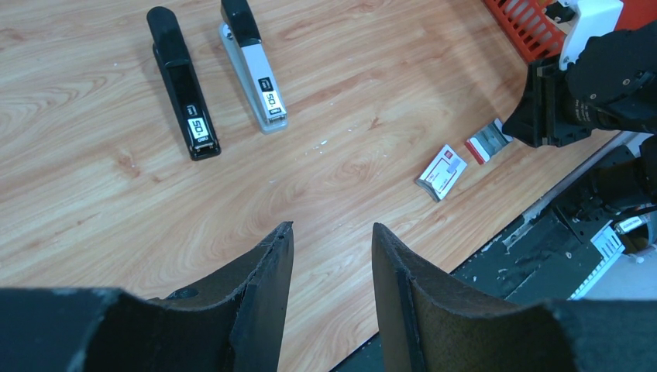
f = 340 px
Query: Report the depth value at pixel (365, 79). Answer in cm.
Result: Around 44.3 cm
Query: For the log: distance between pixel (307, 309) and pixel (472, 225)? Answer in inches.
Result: Around 9.2 in
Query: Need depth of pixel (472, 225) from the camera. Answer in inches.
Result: Around 16.8 in
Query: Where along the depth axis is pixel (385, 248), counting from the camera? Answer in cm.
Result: Around 11.2 cm
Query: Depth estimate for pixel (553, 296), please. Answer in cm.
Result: Around 42.1 cm
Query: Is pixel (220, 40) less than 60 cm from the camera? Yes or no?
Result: Yes
